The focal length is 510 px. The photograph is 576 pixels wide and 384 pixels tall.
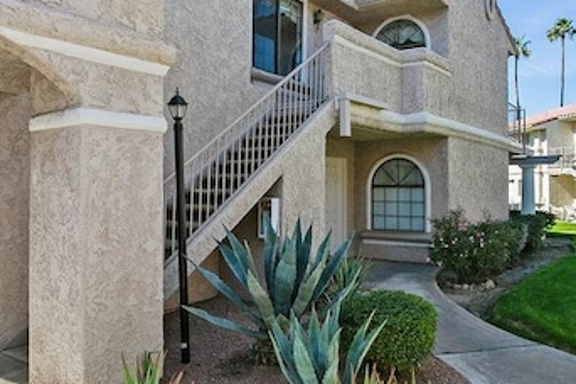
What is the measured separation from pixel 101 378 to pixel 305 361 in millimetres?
1979

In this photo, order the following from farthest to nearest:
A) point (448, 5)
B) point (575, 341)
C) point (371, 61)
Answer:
point (448, 5)
point (371, 61)
point (575, 341)

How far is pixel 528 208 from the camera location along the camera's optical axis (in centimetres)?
2135

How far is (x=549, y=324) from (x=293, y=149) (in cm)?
499

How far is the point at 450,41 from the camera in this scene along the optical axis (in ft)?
43.6

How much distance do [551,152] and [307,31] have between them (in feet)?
103

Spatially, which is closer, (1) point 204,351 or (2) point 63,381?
(2) point 63,381

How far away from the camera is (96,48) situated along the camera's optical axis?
4693 millimetres

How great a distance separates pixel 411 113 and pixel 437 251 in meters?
3.24

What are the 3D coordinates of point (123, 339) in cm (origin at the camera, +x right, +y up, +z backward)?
(-158, -141, -497)

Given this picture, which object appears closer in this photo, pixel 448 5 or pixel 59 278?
pixel 59 278

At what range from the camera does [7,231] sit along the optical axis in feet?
21.1

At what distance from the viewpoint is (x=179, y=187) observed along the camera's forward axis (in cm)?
610

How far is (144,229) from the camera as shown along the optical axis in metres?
5.09

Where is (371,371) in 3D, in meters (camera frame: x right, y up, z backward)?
(0.96, -2.05, -5.92)

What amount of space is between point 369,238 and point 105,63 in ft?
34.1

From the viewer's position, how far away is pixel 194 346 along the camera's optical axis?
6713 mm

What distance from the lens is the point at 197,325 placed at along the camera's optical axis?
7.52 meters

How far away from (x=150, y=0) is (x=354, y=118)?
5.70 meters

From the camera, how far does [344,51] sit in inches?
388

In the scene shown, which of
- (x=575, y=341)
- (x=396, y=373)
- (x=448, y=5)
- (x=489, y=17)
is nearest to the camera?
(x=396, y=373)

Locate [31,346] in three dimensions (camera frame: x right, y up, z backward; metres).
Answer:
(-2.57, -1.54, -5.17)

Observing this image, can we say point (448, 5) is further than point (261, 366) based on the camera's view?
Yes
